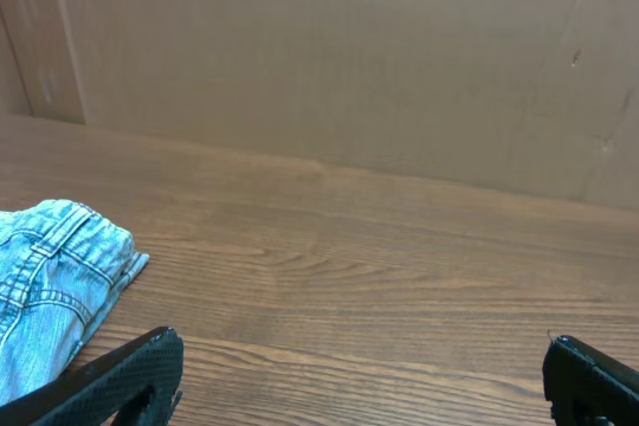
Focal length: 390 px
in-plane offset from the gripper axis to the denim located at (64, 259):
left 8.3 in, down 2.9 in
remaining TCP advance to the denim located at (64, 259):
6.0 in
